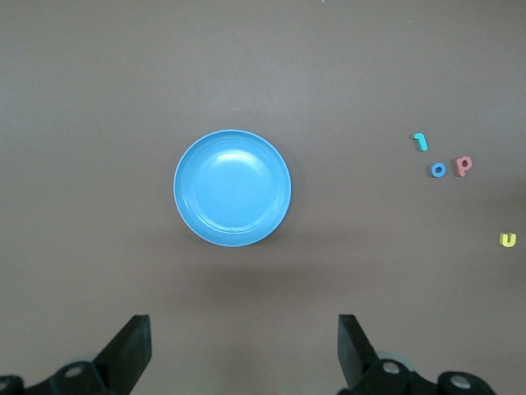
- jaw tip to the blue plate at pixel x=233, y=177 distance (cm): 40
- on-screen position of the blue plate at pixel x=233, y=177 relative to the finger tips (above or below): above
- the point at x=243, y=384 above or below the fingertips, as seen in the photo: below
